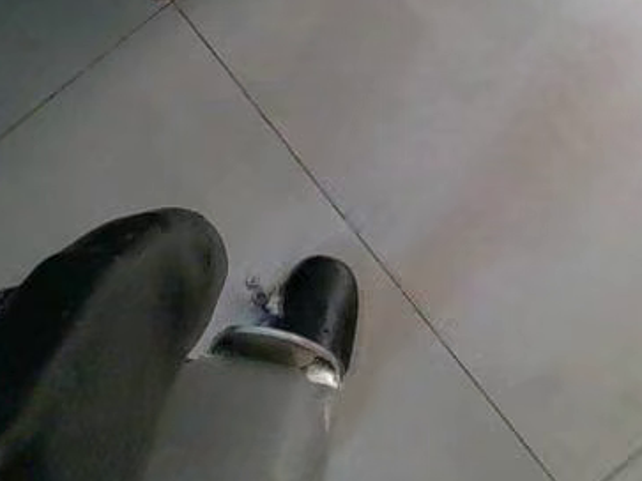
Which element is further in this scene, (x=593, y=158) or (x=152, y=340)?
(x=593, y=158)

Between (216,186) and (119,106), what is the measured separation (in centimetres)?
11.8

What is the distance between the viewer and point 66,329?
0.224 ft

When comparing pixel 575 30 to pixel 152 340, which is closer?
pixel 152 340

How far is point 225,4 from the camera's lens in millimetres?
652

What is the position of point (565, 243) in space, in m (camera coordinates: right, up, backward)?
(0.214, -0.002, -0.618)

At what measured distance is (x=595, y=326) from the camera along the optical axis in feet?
2.028

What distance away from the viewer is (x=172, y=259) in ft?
0.303

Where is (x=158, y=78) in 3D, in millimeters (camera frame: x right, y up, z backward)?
(-150, 150, -664)

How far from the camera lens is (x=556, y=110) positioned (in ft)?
2.025

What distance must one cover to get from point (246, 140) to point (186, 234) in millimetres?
566

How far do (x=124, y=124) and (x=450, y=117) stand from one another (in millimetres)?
299

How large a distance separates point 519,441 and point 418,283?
162mm

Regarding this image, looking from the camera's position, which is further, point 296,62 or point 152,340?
point 296,62

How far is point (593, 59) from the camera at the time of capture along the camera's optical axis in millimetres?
612

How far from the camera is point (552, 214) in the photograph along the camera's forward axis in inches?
24.39

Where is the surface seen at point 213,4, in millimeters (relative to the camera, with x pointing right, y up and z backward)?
(-100, 219, -654)

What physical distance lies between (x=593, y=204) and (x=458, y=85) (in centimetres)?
15.8

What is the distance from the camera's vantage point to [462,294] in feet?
2.078

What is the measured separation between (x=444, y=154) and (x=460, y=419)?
234mm

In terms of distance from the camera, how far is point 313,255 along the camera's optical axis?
2.132 ft
